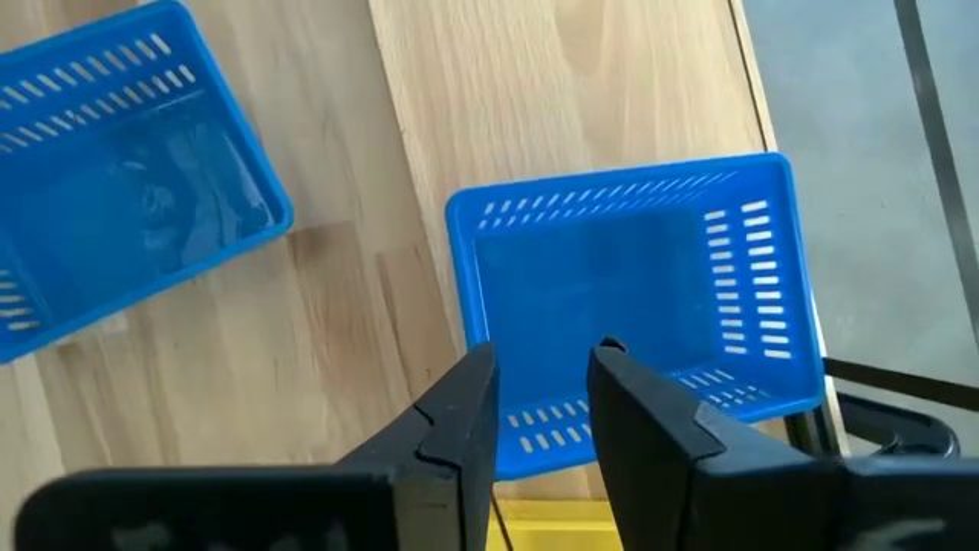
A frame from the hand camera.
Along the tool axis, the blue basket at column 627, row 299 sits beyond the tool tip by 0.151 m.
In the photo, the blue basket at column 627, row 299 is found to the right of the gripper.
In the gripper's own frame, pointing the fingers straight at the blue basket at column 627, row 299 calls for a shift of 0.060 m right and 0.049 m down.
